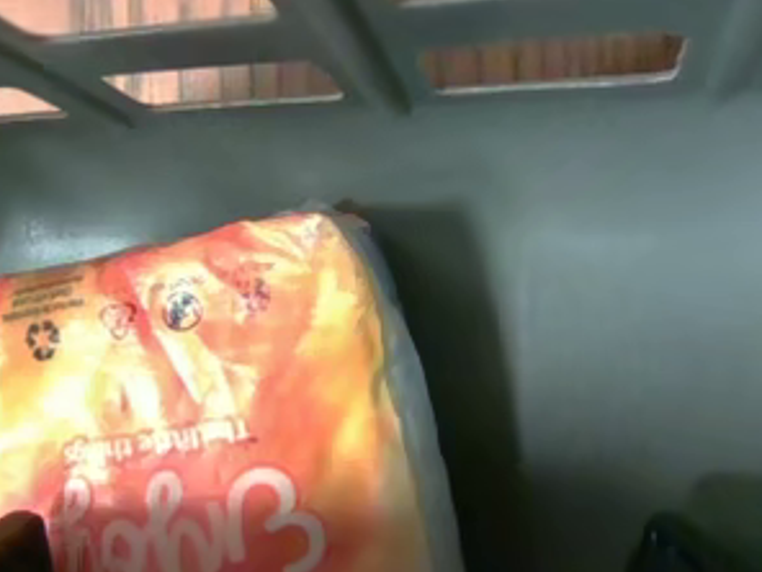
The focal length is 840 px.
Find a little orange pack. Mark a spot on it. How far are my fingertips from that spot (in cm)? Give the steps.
Where the fingertips would meet: at (325, 566), depth ≈ 9.5 cm
Little orange pack: at (191, 382), depth ≈ 9.0 cm
Forward = object depth − fingertip depth = 9.0 − 9.5 = -0.5 cm
Right of the fingertips ≈ -1.4 cm
Down from the fingertips ≈ -2.2 cm
Straight-line distance = √(forward² + right² + down²) = √((-0.5)² + (-1.4)² + (-2.2)²) = 2.7 cm
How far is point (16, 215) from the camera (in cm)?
12.2
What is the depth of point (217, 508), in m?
0.089
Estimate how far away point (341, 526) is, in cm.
8.8
